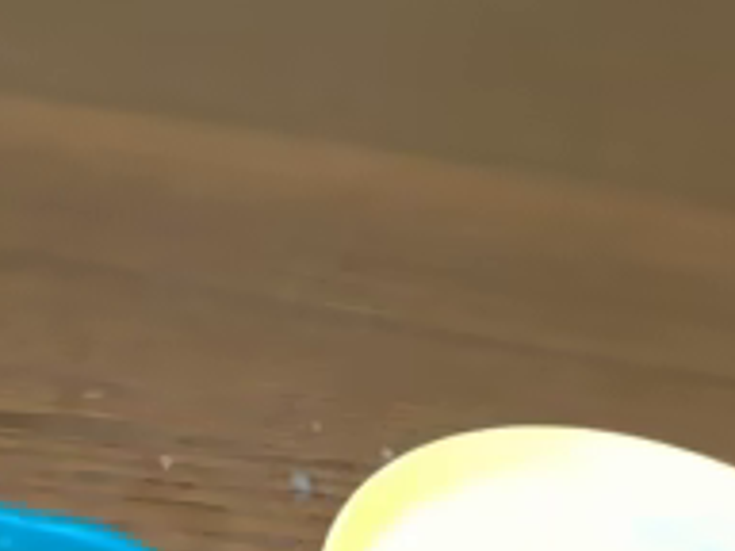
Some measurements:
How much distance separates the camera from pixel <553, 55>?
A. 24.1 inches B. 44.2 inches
A
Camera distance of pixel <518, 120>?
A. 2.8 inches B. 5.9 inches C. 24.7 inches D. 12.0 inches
C
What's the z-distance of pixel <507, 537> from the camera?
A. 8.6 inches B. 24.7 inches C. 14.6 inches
C
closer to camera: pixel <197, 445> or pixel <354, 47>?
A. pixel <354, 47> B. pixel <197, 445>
B
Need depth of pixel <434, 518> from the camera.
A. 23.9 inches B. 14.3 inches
B
